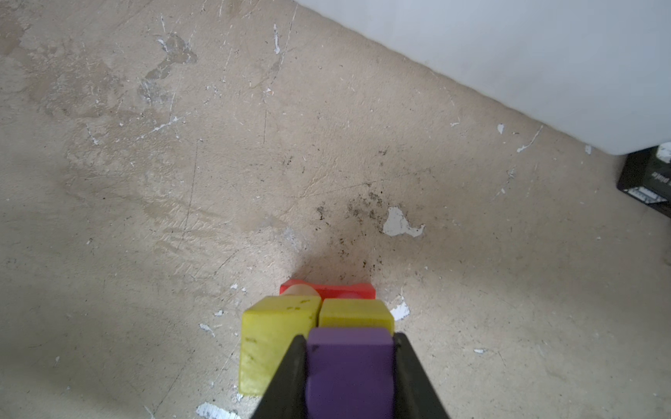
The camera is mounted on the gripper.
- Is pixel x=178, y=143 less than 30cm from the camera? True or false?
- true
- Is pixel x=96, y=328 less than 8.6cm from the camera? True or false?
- false
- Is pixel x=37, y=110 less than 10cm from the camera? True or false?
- false
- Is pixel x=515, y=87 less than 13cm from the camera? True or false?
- false
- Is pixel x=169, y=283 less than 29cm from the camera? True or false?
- true
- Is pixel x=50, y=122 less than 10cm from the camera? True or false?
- false
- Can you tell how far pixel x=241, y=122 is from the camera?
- about 21.0cm
